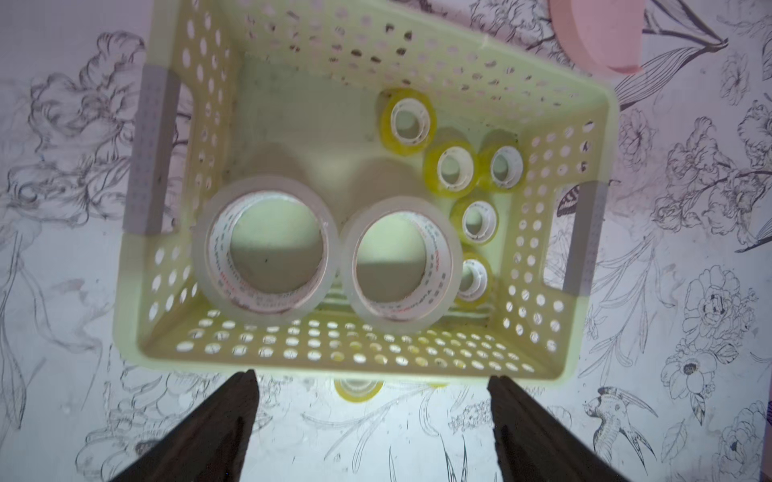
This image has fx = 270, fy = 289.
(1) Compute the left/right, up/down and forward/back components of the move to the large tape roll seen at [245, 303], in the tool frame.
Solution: It's 90 millimetres to the left, 38 millimetres down and 88 millimetres forward.
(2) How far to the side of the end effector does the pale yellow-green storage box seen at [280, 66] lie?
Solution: Approximately 77 millimetres to the left.
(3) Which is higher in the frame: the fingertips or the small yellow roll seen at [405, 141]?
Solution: In the frame, the small yellow roll seen at [405, 141] appears higher than the fingertips.
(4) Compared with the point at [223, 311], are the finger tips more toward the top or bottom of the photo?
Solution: The finger tips are closer to the bottom edge than the point at [223, 311].
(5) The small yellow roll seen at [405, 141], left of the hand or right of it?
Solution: Easy: right.
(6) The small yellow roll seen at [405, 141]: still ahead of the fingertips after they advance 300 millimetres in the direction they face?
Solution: No.
